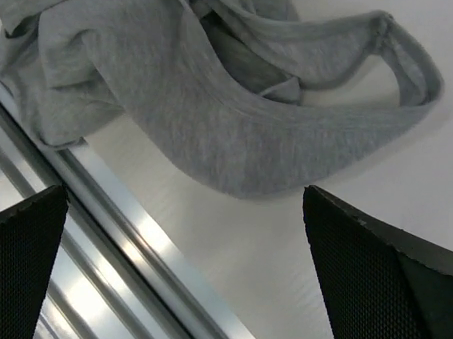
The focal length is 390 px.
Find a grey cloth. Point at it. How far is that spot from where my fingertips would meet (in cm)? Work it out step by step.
Where the fingertips would meet: at (182, 193), depth ≈ 14.9 cm
Grey cloth: at (146, 7), depth ≈ 19.9 cm
Ahead = object depth - fingertip depth = 19.9 - 14.9 = 5.0 cm
Right of the fingertips ≈ -1.9 cm
Down from the fingertips ≈ -8.8 cm
Straight-line distance = √(ahead² + right² + down²) = √(5.0² + (-1.9)² + (-8.8)²) = 10.3 cm
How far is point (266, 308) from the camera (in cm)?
24.2
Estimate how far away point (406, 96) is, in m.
0.23
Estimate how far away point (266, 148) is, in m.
0.23
